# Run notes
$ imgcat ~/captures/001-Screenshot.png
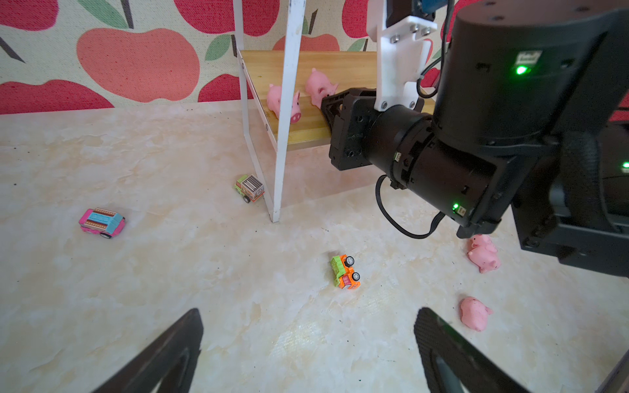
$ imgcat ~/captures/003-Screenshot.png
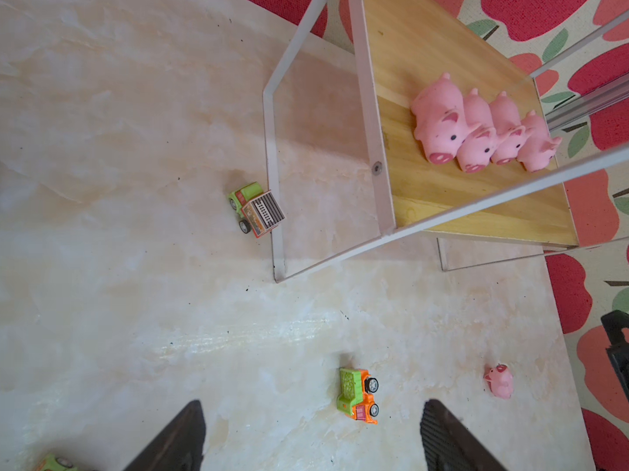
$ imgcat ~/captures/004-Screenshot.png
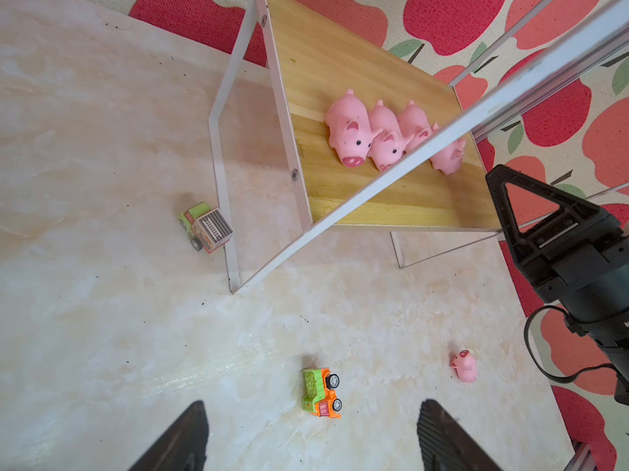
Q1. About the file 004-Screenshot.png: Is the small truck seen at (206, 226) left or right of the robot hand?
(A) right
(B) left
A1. (B)

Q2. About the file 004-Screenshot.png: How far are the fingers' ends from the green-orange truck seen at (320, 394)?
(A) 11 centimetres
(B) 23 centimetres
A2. (B)

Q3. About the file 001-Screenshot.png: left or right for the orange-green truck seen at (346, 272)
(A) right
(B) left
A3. (A)

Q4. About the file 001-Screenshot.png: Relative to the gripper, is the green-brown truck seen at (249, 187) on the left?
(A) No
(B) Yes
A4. (B)

